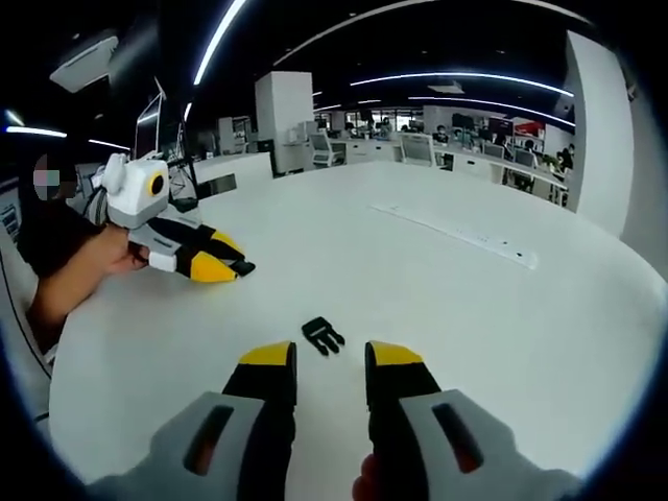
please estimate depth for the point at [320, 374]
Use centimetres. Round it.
~13 centimetres.
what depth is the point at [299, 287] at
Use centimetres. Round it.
~20 centimetres.
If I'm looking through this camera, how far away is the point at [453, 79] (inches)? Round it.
~135 inches.
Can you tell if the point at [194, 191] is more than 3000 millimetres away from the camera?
No.
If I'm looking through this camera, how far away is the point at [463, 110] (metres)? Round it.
~3.93 metres.
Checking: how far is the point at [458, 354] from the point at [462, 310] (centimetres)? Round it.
~5 centimetres.
